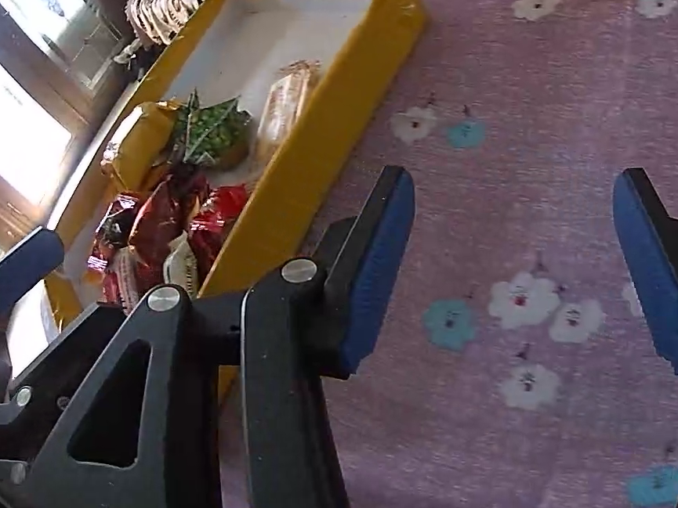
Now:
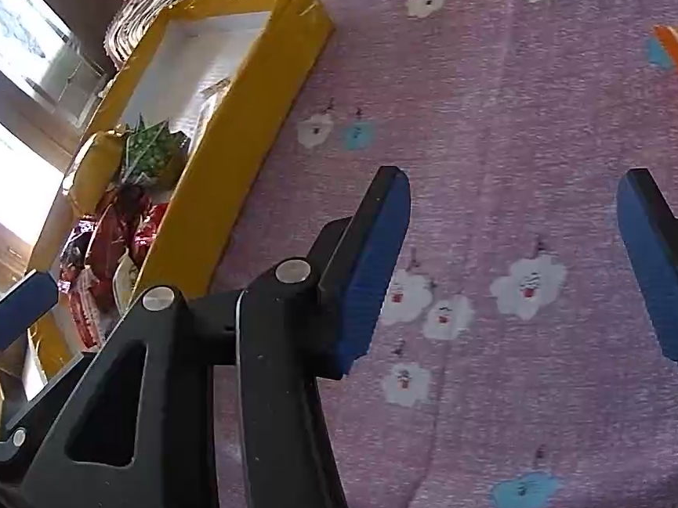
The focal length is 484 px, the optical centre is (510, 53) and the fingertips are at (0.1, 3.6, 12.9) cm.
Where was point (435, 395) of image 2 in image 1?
[563, 397]
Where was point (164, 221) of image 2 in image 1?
[245, 209]
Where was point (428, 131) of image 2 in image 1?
[549, 135]
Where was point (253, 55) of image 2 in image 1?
[354, 41]
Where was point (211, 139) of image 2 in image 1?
[306, 125]
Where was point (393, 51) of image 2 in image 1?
[502, 51]
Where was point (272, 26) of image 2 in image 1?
[373, 13]
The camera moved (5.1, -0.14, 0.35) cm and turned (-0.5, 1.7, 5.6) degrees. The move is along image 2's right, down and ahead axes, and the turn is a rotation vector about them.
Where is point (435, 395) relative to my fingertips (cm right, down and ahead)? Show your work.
In image 1: (563, 397)
Lens distortion: too large to triangulate
Estimated depth: about 13.3 cm
Right of the camera: about -2.6 cm
Down from the camera: about 11.7 cm
Offset = (right, down, depth) - fingertips = (-2.6, 11.7, 13.3) - (0.1, 3.6, 12.9) = (-2.7, 8.1, 0.4) cm
If I closed now, would that point be between the fingertips? no
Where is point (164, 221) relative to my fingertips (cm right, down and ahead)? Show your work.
In image 1: (245, 209)
Lens distortion: too large to triangulate
Estimated depth: about 17.7 cm
Right of the camera: about -16.6 cm
Down from the camera: about 8.0 cm
Offset = (right, down, depth) - fingertips = (-16.6, 8.0, 17.7) - (0.1, 3.6, 12.9) = (-16.7, 4.4, 4.8) cm
If I closed now, would that point be between the fingertips? no
